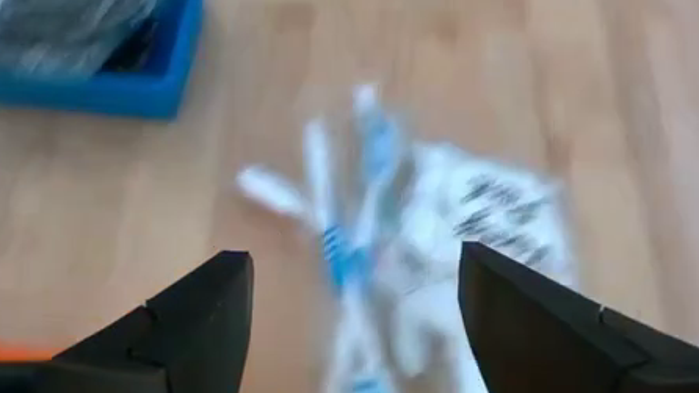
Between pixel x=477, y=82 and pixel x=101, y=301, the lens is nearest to pixel x=101, y=301.
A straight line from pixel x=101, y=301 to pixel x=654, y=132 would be 324 mm long.
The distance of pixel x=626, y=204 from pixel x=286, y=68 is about 209 mm.
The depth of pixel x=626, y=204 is 293 mm.
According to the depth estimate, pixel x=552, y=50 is 328 mm from the camera.
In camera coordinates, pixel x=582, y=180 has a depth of 296 mm.
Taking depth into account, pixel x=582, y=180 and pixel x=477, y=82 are 83 mm apart.
